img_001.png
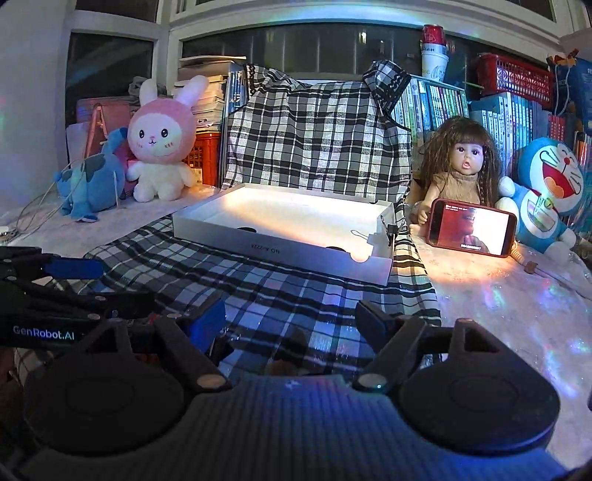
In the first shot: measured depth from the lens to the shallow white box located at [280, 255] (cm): 32.3
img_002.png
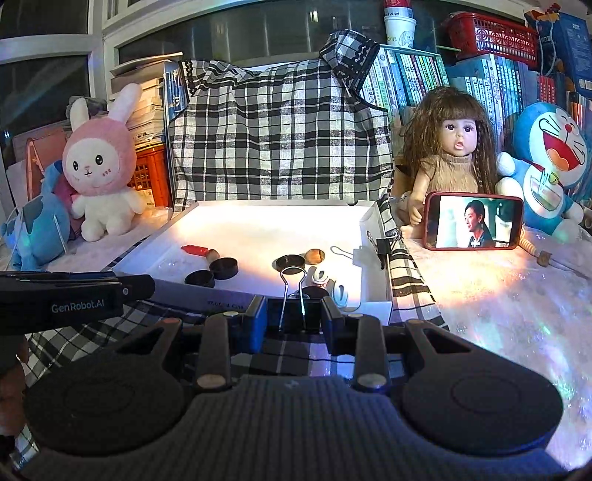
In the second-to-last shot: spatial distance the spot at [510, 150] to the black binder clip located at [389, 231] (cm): 41.4
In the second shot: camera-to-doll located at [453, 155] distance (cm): 35.2
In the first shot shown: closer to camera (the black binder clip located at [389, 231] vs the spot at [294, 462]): spot at [294, 462]
